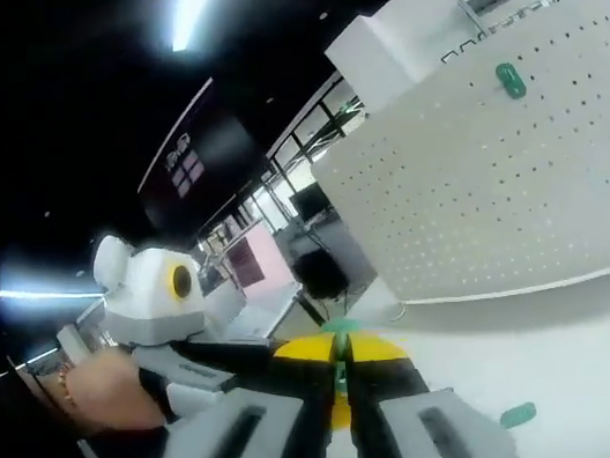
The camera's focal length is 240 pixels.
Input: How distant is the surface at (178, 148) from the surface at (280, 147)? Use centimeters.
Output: 502.6 centimeters
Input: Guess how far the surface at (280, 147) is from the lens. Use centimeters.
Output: 543.8 centimeters
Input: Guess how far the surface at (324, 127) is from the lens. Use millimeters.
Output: 4243 millimeters
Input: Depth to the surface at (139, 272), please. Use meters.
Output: 0.134 meters
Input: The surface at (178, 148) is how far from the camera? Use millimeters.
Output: 684 millimeters
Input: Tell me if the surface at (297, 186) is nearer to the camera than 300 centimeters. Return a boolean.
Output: false
